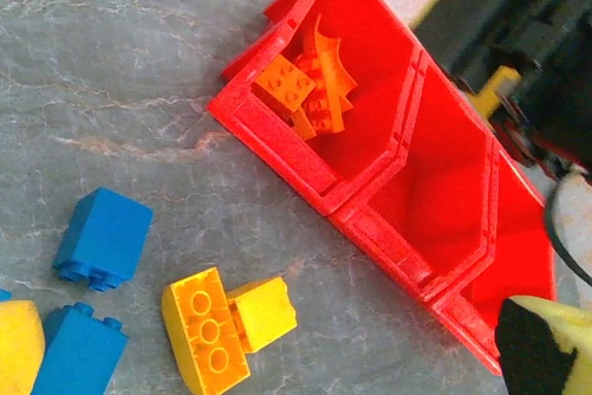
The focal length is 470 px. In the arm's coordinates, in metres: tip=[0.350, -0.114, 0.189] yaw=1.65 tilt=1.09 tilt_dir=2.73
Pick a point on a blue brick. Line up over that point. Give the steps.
Blue brick: pixel (109, 225)
Spot straight below the gripper: (16, 350)
Error right in the image ≈ 0.023 m
Error up in the image ≈ 0.056 m
Image right, in the arm's axes = (cos(yaw), sin(yaw)) = (cos(1.65), sin(1.65)) = (-0.079, 0.997)
Image up, in the arm's axes = (-sin(yaw), cos(yaw)) = (-0.997, -0.079)
Move = error right × image right + error up × image up = 0.023 × (-0.079, 0.997) + 0.056 × (-0.997, -0.079) = (-0.058, 0.019) m
Target = tip + move = (0.350, -0.114) + (-0.058, 0.019) = (0.292, -0.095) m
Distance to move = √((-0.058)² + 0.019²) = 0.061 m
Lined up before the move (within 0.02 m)? 0.061 ≥ 0.02, so no
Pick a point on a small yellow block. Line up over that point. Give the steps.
Small yellow block: pixel (264, 313)
Spot straight below the gripper: (16, 350)
Error right in the image ≈ 0.122 m
Error up in the image ≈ 0.021 m
Image right, in the arm's axes = (cos(yaw), sin(yaw)) = (cos(1.65), sin(1.65)) = (-0.079, 0.997)
Image up, in the arm's axes = (-sin(yaw), cos(yaw)) = (-0.997, -0.079)
Move = error right × image right + error up × image up = 0.122 × (-0.079, 0.997) + 0.021 × (-0.997, -0.079) = (-0.031, 0.120) m
Target = tip + move = (0.350, -0.114) + (-0.031, 0.120) = (0.319, 0.006) m
Distance to move = √((-0.031)² + 0.120²) = 0.124 m
Lined up before the move (within 0.02 m)? 0.124 ≥ 0.02, so no
